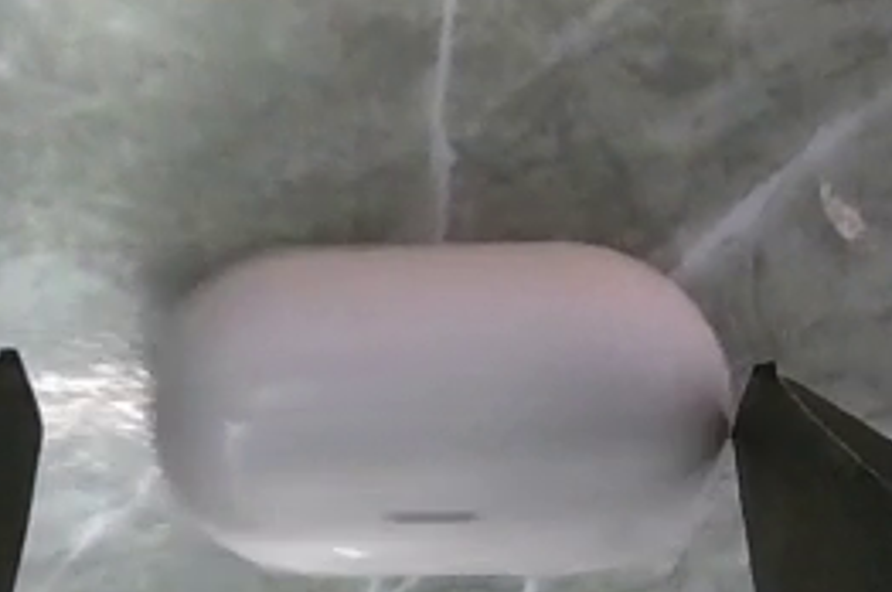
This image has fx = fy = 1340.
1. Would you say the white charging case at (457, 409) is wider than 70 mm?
No
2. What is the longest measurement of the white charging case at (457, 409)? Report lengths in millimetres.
It measures roughly 66 mm.
